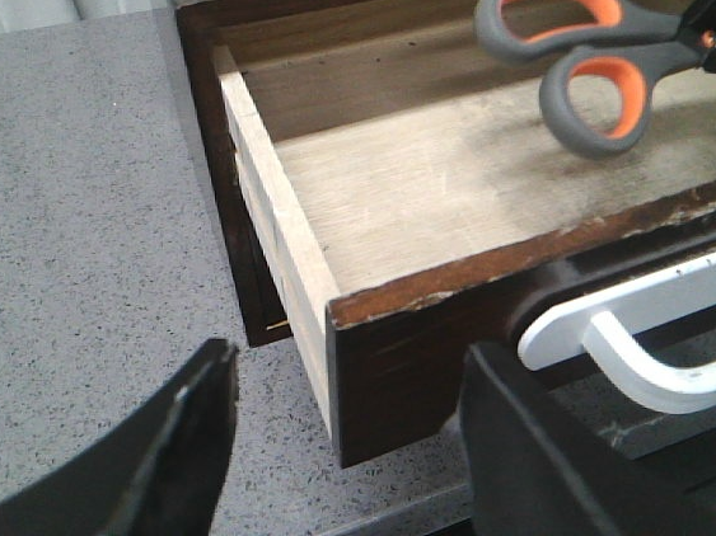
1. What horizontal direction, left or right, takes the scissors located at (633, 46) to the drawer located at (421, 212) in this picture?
Left
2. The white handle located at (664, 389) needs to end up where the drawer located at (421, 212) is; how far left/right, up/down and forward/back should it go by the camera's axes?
Left: 51 mm / up: 45 mm / forward: 114 mm
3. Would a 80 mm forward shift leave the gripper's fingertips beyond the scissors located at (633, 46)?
No
